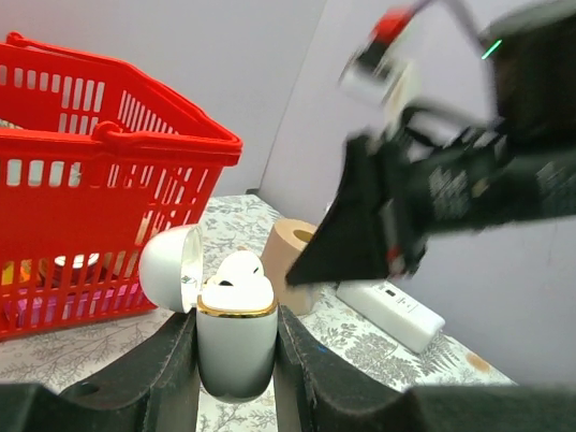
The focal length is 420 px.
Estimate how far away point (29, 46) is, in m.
0.529
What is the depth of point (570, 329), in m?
0.643
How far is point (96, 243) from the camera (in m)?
0.407
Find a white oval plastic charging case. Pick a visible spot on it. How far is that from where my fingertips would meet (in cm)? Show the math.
Where the fingertips would meet: at (237, 312), depth ≈ 14.9 cm
White oval plastic charging case: at (236, 317), depth ≈ 10.7 cm
Forward = object depth - fingertip depth = 10.7 - 14.9 = -4.2 cm
Right of the fingertips ≈ 0.0 cm
Down from the fingertips ≈ -0.4 cm
Distance = √(forward² + right² + down²) = √((-4.2)² + 0.0² + (-0.4)²) = 4.2 cm
